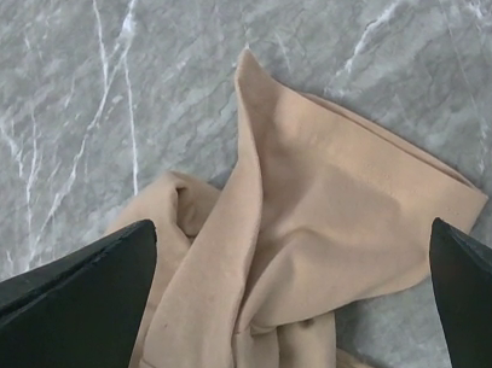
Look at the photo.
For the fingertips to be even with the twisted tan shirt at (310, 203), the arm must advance 7 cm.
